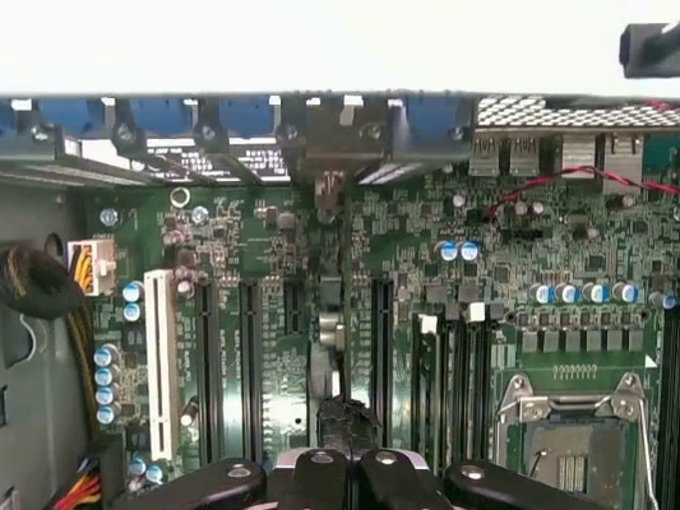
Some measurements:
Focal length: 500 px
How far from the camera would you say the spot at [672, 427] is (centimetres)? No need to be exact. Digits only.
25
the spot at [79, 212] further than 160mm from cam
yes
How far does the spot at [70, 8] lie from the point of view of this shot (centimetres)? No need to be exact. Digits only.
8
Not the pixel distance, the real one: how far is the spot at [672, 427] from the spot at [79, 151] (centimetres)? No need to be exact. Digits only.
29
